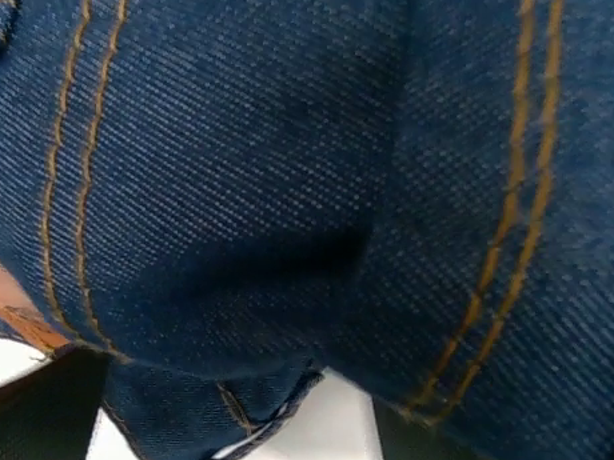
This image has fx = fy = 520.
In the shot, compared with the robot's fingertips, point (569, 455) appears lower.
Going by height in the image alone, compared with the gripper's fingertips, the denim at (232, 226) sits higher.
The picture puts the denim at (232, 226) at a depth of 7.1 cm.
